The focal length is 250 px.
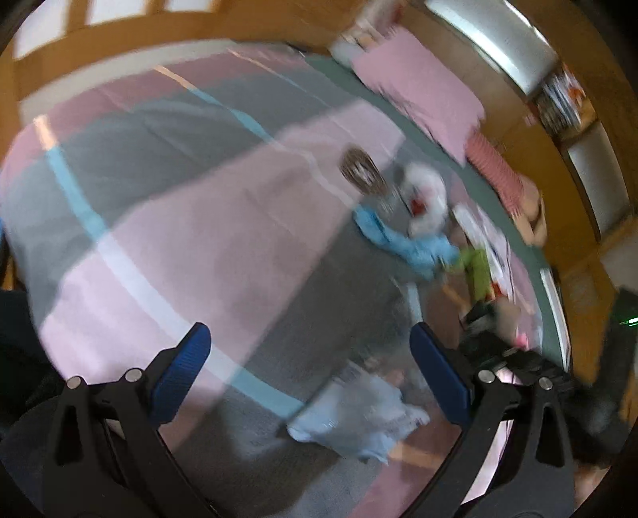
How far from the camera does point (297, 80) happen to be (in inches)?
15.60

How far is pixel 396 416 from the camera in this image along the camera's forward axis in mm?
164

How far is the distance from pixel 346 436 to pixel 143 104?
0.388m

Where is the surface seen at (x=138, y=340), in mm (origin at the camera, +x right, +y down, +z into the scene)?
(-103, 51, 116)

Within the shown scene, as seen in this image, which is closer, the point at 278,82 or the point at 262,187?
the point at 262,187

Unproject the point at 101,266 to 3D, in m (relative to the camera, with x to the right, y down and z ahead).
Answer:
(-0.140, 0.007, 0.121)

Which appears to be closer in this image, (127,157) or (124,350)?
(124,350)

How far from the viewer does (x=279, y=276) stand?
0.182 meters

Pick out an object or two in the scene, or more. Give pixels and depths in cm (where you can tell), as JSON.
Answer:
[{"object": "clear bag", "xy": [355, 414]}, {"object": "bedspread", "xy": [168, 223], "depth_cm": 15.8}]

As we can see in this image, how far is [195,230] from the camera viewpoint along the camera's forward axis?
0.547ft

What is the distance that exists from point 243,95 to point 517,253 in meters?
0.866

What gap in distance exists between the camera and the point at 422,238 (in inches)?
10.61

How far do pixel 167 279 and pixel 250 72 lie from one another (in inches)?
15.58

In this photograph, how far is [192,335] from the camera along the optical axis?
0.092 meters

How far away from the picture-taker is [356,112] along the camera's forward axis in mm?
428

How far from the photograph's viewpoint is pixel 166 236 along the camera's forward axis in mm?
154

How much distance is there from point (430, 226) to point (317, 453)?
28.4cm

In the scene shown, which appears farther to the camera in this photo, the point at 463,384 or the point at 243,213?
the point at 243,213
